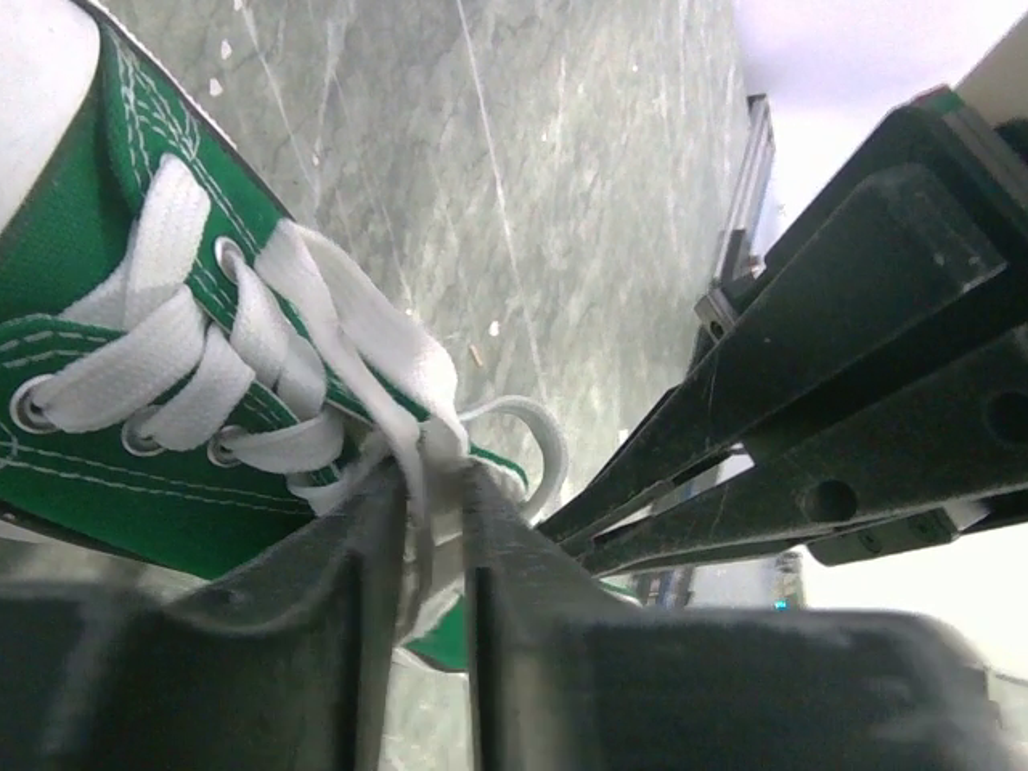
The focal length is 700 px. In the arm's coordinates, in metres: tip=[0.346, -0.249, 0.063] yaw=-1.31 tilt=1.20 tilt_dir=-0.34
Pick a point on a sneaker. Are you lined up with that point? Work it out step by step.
Sneaker: at (100, 362)
Going straight down, the gripper lands at: (249, 452)
Offset right in the picture ≈ -0.067 m
Offset up in the picture ≈ 0.021 m
Picture right, in the arm's axes = (cos(yaw), sin(yaw)) = (cos(-1.31), sin(-1.31)) = (0.258, -0.966)
Picture up, in the arm's axes = (-sin(yaw), cos(yaw)) = (0.966, 0.258)
Move = offset right × picture right + offset up × picture up = -0.067 × (0.258, -0.966) + 0.021 × (0.966, 0.258) = (0.003, 0.070) m
Target = tip + move = (0.346, -0.249) + (0.003, 0.070) = (0.349, -0.179) m
Distance to move = √(0.003² + 0.070²) = 0.070 m
Lined up (within 0.02 m)? 0.070 ≥ 0.02, so no
